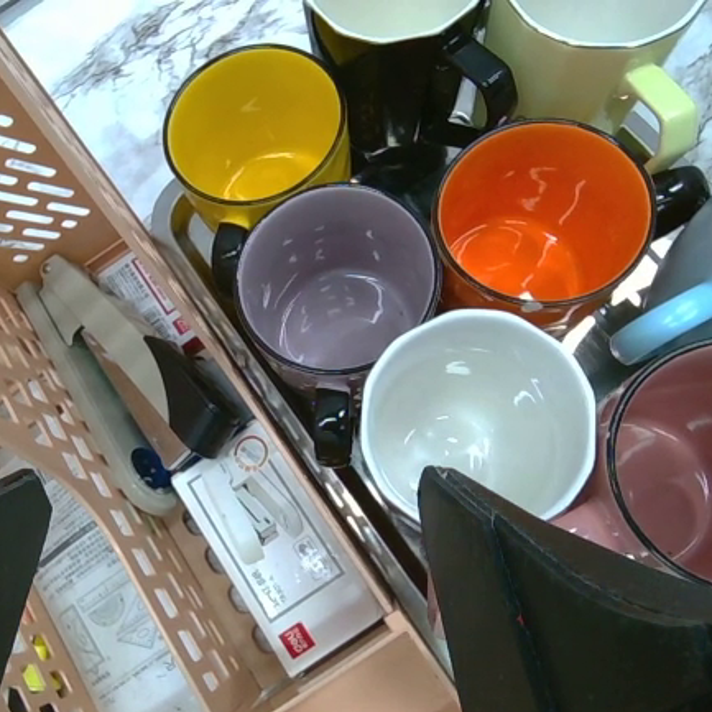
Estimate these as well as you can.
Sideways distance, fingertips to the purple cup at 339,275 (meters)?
0.051 right
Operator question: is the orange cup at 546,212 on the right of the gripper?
Yes
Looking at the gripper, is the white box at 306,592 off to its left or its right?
right
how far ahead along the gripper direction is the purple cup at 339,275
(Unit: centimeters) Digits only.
19.8
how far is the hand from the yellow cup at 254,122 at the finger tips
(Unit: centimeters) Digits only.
26.7
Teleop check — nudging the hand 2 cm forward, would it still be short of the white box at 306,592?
Yes
